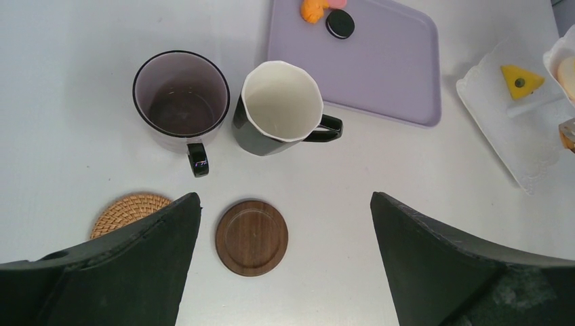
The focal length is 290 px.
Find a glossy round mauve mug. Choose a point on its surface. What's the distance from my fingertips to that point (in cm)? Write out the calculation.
Where the fingertips would meet: pixel (285, 199), depth ≈ 14.9 cm
Glossy round mauve mug: pixel (180, 91), depth ≈ 34.9 cm
Forward = object depth - fingertip depth = 34.9 - 14.9 = 20.0 cm
Right of the fingertips ≈ -12.8 cm
Down from the fingertips ≈ -10.5 cm
Distance = sqrt(forward^2 + right^2 + down^2) = sqrt(20.0^2 + (-12.8)^2 + (-10.5)^2) = 26.0 cm
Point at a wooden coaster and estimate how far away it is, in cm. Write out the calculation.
Position in the image: (252, 227)
Opposite edges: (251, 201), (251, 276)
Apparent span = 276 - 201 = 75 px
Physical span ≈ 8.8 cm
Depth = focal length * physical span / apparent span = 290 * 8.8 / 75 = 34.0 cm
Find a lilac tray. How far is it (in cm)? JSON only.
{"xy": [374, 69], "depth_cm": 47.1}
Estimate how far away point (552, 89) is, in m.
0.512
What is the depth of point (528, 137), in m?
0.565
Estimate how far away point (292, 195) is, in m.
0.387
